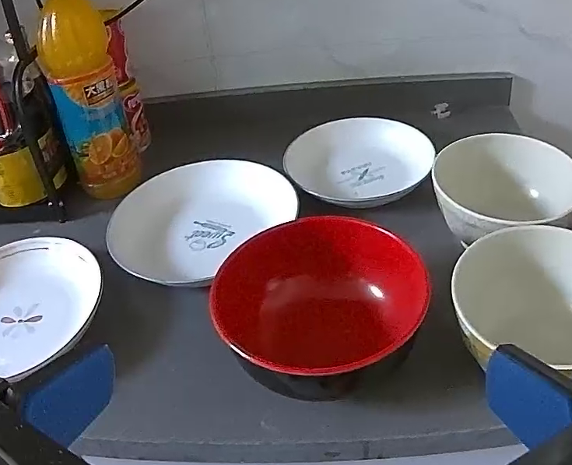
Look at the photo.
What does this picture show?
Several bowls and plates sit on a dark grey counter, with an orange drink bottle and other containers at the back left and blue gripper pads at the lower edges.
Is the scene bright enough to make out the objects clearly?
Yes, it's well lit
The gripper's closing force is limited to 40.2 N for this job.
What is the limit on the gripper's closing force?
40.2 N
What's the z-distance of the red bowl at pixel column 320, row 296 from the camera?
50.8cm
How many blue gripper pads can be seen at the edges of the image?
There are two blue gripper pads.
